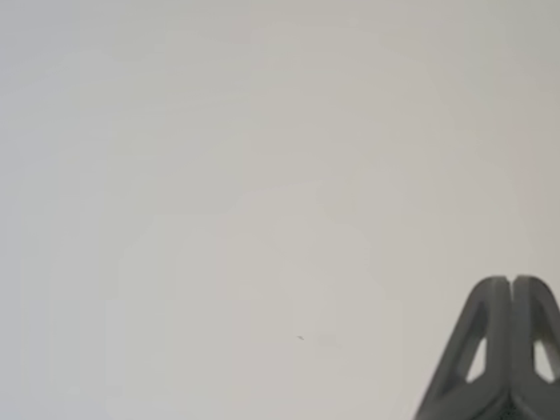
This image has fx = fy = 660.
Compare the depth of point column 143, row 43 and point column 248, row 372; which is closer to the camera?
point column 143, row 43
I need to know if point column 235, row 115 is closer than 90 centimeters to the camera.
yep
How far into the scene is point column 298, row 24, counting from the camera?
54.3 centimeters
Camera-to-point column 484, row 47 range?
52.1 centimeters
Depth estimate for point column 148, row 11, please.
56.5 centimeters
